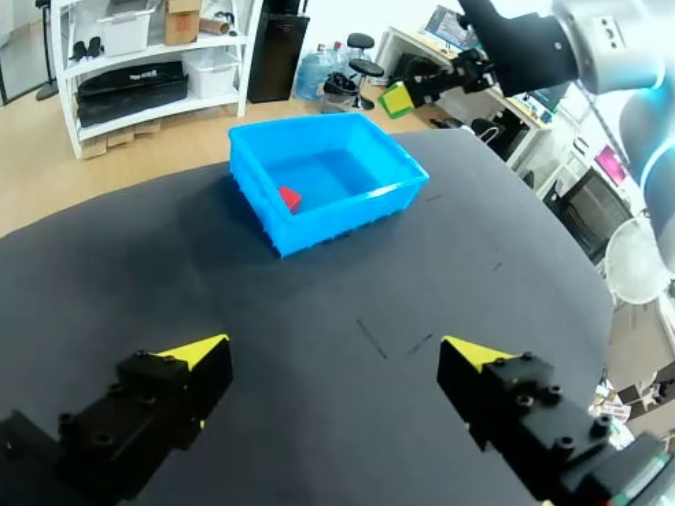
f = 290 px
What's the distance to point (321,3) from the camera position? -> 1.553 meters
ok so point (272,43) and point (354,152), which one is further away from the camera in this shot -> point (272,43)
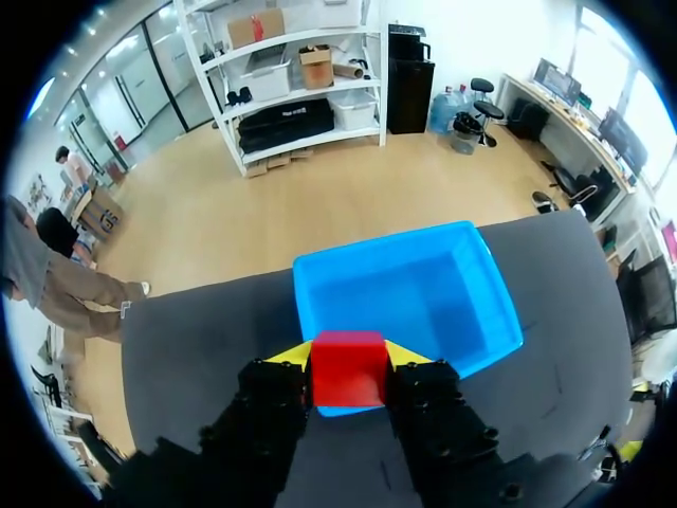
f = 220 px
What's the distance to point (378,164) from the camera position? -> 1.470 meters
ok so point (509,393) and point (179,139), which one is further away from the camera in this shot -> point (179,139)
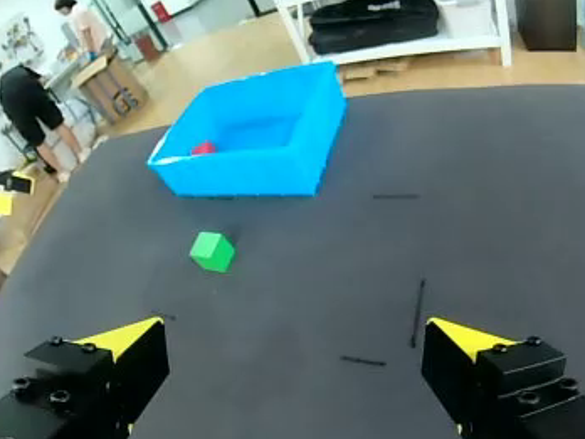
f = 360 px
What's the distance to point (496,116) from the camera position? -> 0.346 meters
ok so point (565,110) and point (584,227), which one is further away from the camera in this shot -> point (565,110)
